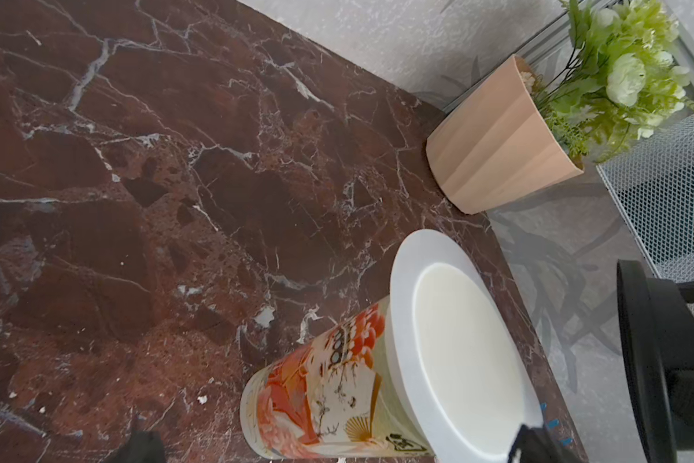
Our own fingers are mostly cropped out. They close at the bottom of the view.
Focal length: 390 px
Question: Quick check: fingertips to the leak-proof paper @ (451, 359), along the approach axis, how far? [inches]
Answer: 2.7 in

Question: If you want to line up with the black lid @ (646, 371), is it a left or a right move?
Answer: right

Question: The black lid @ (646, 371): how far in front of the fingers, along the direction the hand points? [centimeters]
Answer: 6.1 cm

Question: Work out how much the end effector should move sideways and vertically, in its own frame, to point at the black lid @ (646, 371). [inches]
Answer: right: 5.2 in and down: 1.5 in

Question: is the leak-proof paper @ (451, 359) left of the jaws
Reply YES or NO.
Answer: NO

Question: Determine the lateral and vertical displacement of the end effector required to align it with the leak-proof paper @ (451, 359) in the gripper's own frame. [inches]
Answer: right: 2.0 in and down: 1.5 in

